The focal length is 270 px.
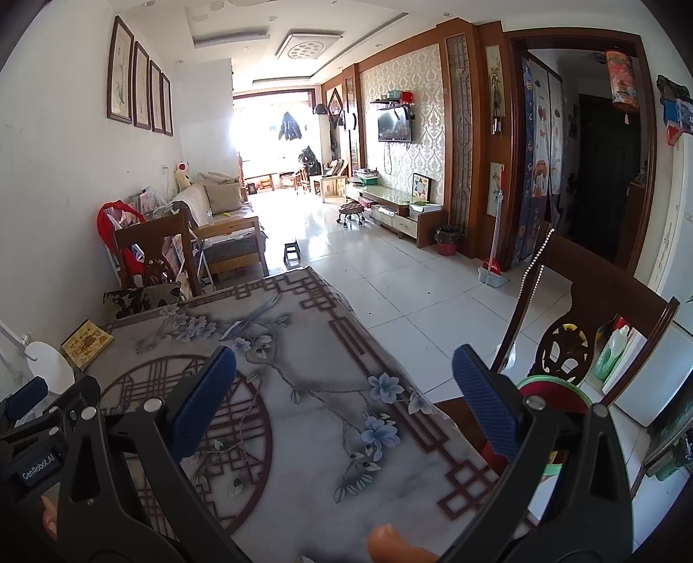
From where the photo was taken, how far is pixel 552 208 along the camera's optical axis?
7.415 feet

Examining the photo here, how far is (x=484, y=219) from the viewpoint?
2208 mm

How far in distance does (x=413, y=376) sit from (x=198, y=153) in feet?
11.91

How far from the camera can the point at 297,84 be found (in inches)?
167.50

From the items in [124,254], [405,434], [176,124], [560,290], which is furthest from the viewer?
[176,124]

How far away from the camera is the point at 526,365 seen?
1.21 meters

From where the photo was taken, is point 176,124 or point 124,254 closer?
point 124,254

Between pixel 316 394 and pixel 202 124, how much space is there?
376.9 centimetres

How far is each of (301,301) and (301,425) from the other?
346 mm

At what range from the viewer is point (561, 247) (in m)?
0.47

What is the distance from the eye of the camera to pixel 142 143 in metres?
1.45

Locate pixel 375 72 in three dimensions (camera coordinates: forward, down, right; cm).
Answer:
(298.4, -280.8, 43.9)

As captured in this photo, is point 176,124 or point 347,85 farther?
point 347,85

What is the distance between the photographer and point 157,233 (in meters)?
0.90

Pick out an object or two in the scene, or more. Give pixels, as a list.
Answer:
- wooden chair [597,321]

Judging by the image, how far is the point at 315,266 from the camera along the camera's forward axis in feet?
8.22

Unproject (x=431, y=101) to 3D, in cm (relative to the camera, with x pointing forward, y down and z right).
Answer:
(233.8, -183.9, 93.3)

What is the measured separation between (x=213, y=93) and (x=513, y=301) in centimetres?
411.9
